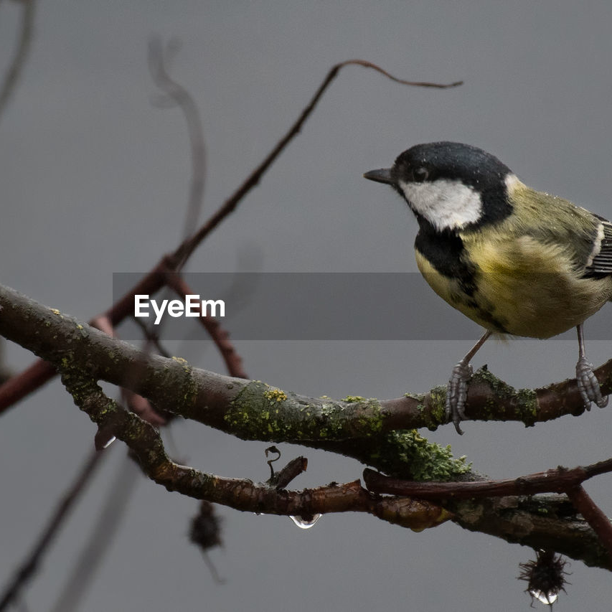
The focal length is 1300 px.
From the camera's viewpoint, the farther of point x=480, y=245 and the brown twig at x=236, y=486 is point x=480, y=245.
The extra depth of the great tit at x=510, y=252 over the thin twig at x=273, y=153 is 3 in.
Seen from the camera, point x=604, y=382 lies at a depth of 15 in.
The camera's distance to point x=44, y=323 comes out to 14 in.
Along the camera's viewing axis, point x=605, y=383 is 15 in out.
